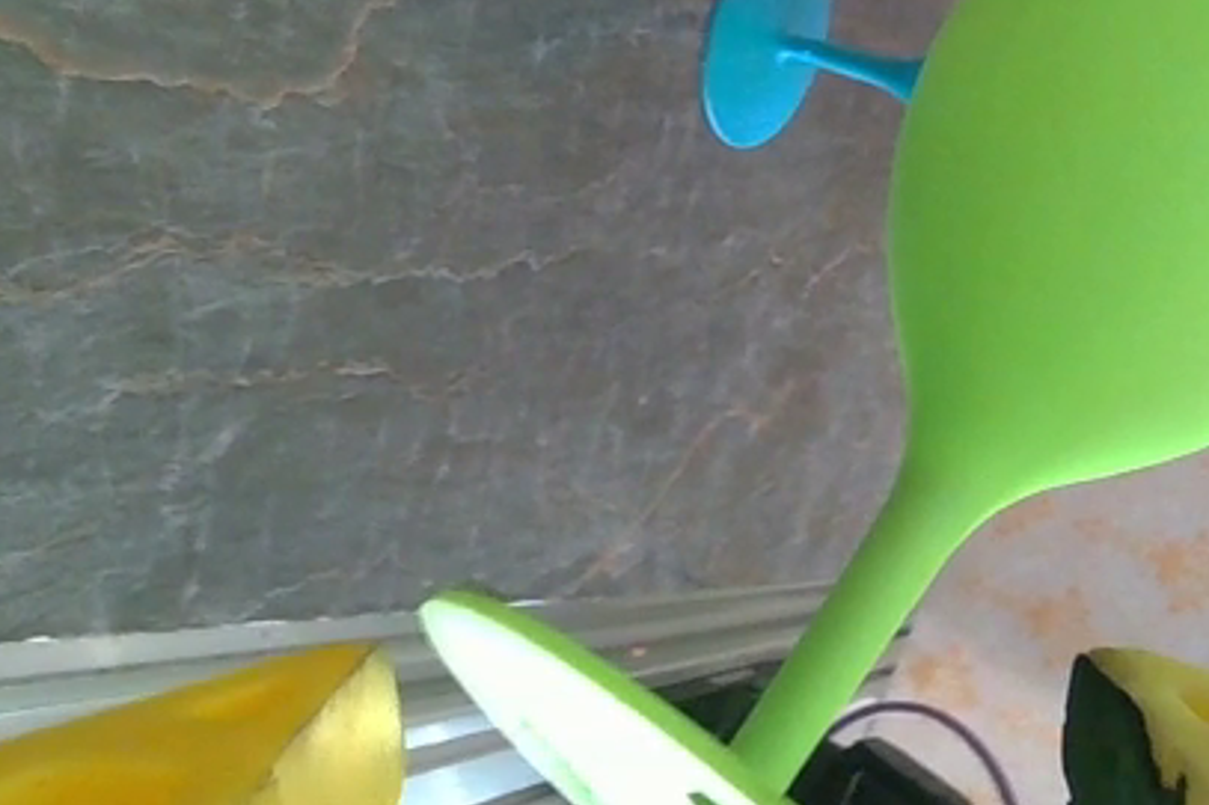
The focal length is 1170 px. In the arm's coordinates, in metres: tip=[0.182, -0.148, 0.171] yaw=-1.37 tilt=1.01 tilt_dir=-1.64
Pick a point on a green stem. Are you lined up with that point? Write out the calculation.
Green stem: pixel (922, 527)
Spot straight below the gripper: left of the picture
Offset right in the picture ≈ 0.042 m
Offset up in the picture ≈ -0.023 m
Picture right, in the arm's axes = (cos(yaw), sin(yaw)) = (cos(-1.37), sin(-1.37)) = (0.199, -0.980)
Picture up, in the arm's axes = (-sin(yaw), cos(yaw)) = (0.980, 0.199)
Move = offset right × picture right + offset up × picture up = 0.042 × (0.199, -0.980) + (-0.023) × (0.980, 0.199) = (-0.014, -0.046) m
Target = tip + move = (0.182, -0.148) + (-0.014, -0.046) = (0.168, -0.194) m
Length of the move = √((-0.014)² + (-0.046)²) = 0.048 m
Lined up (within 0.02 m)? 0.048 ≥ 0.02, so no
